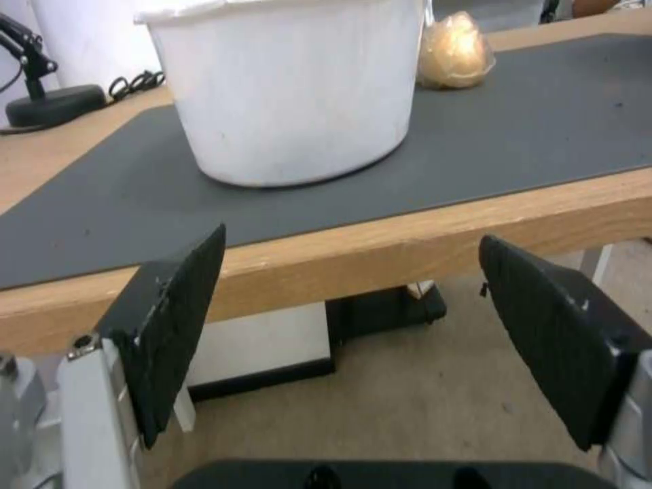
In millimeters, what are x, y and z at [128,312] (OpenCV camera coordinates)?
(-50, 13, 82)

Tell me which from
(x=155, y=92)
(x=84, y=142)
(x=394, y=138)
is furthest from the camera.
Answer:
(x=155, y=92)

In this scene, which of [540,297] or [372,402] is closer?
[540,297]

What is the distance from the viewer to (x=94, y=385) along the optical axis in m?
0.07

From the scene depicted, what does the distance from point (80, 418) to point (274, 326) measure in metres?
1.03

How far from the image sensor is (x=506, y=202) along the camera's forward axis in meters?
0.20

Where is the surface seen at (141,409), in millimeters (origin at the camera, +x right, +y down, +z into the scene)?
(-44, 29, 78)

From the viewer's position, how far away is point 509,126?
0.30 meters

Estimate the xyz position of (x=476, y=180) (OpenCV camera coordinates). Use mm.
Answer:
(105, -34, 229)

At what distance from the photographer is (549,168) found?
9.16 inches

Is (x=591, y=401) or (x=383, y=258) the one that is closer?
(x=591, y=401)

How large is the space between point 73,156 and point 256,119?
0.961ft

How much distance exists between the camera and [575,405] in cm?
8.1

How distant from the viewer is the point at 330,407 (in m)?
1.04

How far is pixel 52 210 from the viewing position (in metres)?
0.27

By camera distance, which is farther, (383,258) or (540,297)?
(383,258)

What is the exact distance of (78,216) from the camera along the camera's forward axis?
25.0 cm

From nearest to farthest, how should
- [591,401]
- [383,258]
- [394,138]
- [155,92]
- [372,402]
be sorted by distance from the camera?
1. [591,401]
2. [383,258]
3. [394,138]
4. [155,92]
5. [372,402]

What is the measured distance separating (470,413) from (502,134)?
0.86 m

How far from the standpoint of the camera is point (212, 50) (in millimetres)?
200

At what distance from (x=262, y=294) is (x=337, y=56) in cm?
12.2

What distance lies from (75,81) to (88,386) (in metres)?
0.90

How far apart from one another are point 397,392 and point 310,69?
97.5 centimetres
